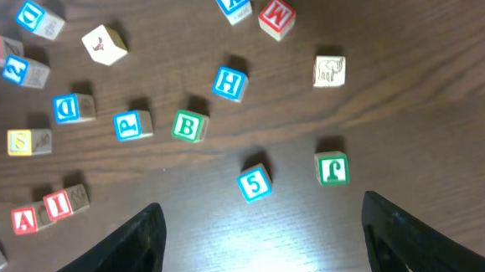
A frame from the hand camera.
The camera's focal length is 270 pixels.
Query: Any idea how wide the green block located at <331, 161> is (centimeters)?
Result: Around 3.2 cm, I'd say.
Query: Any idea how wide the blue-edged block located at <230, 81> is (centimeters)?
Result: Around 3.5 cm, I'd say.
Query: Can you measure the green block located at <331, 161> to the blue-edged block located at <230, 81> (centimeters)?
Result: ~13.7 cm
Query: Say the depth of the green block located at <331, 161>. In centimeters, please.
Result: About 28.6 cm from the camera.
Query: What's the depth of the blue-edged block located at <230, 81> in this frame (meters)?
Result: It's 0.295 m away.
